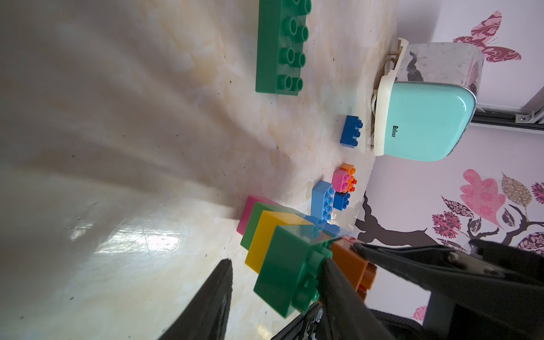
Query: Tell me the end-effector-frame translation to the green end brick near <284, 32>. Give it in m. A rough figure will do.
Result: 0.01 meters to the right, 0.10 meters up and 0.08 meters forward to reach the green end brick near <284, 32>.
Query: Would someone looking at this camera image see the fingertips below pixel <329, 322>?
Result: No.
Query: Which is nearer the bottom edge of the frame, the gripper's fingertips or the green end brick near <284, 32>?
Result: The gripper's fingertips are nearer the bottom of the frame than the green end brick near <284, 32>.
